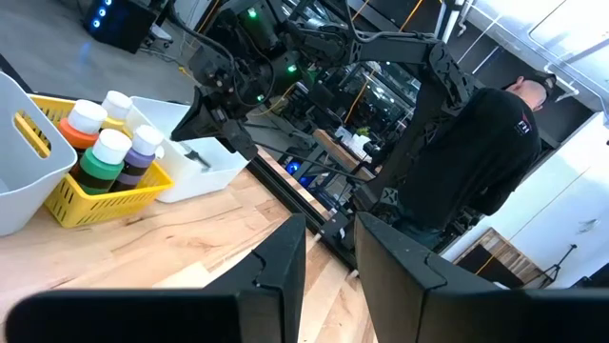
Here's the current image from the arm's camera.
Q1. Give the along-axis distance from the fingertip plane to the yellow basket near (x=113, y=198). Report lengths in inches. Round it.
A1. 7

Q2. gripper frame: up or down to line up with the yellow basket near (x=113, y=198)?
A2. down

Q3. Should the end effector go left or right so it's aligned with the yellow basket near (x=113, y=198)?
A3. left

